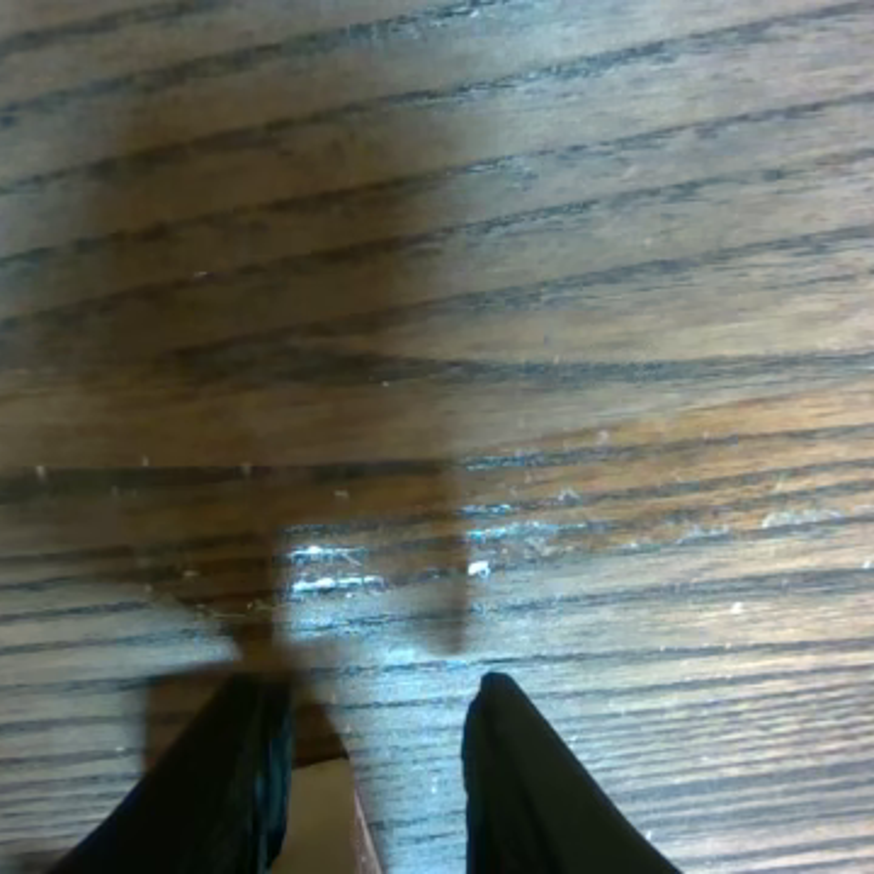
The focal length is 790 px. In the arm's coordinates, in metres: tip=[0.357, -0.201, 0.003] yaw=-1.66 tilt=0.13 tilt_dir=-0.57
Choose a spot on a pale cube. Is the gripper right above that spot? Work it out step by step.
Pale cube: pixel (321, 821)
Spot straight below the gripper: (340, 668)
Offset right in the picture ~ -0.002 m
Offset up in the picture ~ -0.018 m
Picture right, in the arm's axes = (cos(yaw), sin(yaw)) = (cos(-1.66), sin(-1.66)) = (-0.089, -0.996)
Picture up, in the arm's axes = (-sin(yaw), cos(yaw)) = (0.996, -0.089)
Move = offset right * picture right + offset up * picture up = -0.002 * (-0.089, -0.996) + (-0.018) * (0.996, -0.089) = (-0.018, 0.004) m
New position = tip + move = (0.357, -0.201) + (-0.018, 0.004) = (0.339, -0.197) m
Length of the move = sqrt((-0.018)**2 + 0.004**2) = 0.018 m
Lined up (within 0.02 m)? 0.018 < 0.02, so yes
